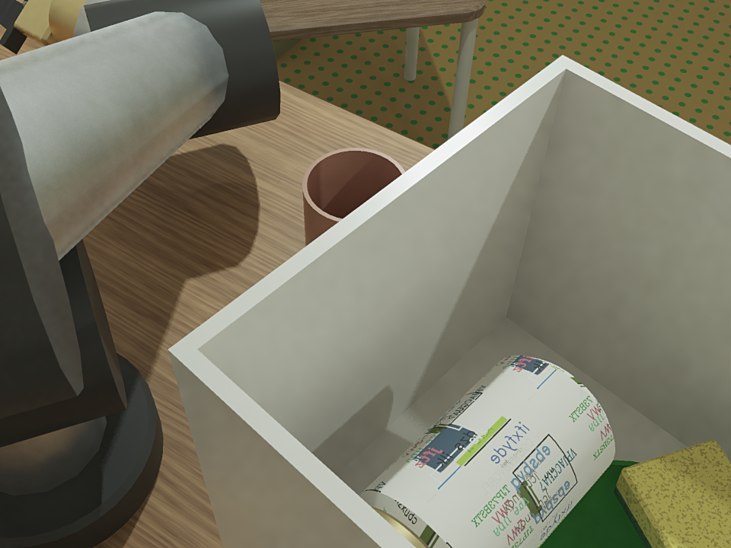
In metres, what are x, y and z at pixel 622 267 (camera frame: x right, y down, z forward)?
(0.149, -0.004, 0.507)

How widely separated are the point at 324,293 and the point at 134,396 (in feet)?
0.663

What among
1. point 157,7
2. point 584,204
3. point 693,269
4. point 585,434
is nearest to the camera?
point 585,434

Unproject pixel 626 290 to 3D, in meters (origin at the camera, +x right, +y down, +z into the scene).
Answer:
(0.153, 0.010, 0.516)

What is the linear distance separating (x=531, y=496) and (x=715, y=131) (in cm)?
182.9

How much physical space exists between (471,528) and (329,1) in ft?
4.231

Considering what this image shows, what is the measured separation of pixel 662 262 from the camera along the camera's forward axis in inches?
19.00

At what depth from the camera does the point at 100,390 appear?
427mm

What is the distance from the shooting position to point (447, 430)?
427 millimetres

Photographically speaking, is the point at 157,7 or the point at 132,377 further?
the point at 157,7

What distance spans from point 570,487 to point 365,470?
0.157m

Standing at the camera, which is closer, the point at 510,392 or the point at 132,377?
the point at 510,392

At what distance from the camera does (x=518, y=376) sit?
0.444 meters

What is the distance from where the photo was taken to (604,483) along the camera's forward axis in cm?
50.1

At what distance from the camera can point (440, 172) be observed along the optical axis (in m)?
0.411

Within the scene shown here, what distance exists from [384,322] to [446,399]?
13.6 centimetres

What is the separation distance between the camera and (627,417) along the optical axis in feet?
1.876

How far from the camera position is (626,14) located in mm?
2312

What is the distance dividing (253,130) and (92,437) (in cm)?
32.9

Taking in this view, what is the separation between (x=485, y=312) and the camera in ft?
1.904

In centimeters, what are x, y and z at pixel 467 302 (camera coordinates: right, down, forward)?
(6.3, 1.8, 54.2)

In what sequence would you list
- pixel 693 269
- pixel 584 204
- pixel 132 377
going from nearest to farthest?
pixel 693 269 < pixel 584 204 < pixel 132 377
